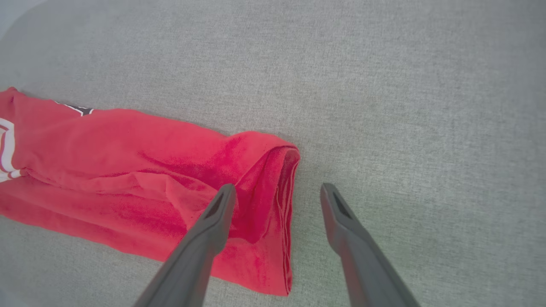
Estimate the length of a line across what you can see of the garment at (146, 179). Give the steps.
Actual span ~ 12.1 cm
Endpoints: (133, 253), (158, 117)
Span in pixels = sqrt((158 - 133)**2 + (253 - 117)**2) = 138 px
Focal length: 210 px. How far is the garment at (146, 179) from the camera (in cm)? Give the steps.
Distance from the camera = focal length * actual span / span in pixels = 210 * 12.1 / 138 = 18.4 cm
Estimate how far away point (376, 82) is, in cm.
17.6
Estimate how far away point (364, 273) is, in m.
0.062
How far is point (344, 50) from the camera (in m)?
0.191
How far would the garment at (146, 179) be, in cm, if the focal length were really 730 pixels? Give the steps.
Distance from the camera = focal length * actual span / span in pixels = 730 * 12.1 / 138 = 64.0 cm
